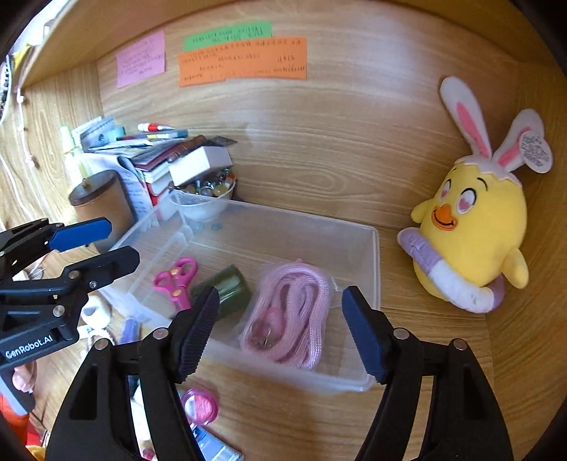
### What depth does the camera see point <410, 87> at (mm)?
192 mm

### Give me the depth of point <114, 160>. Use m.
0.222 m

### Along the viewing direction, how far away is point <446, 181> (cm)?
20.0 cm

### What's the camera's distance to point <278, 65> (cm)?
22.7 cm

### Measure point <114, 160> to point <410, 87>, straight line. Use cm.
40.0 cm

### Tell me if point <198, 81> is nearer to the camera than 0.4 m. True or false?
True

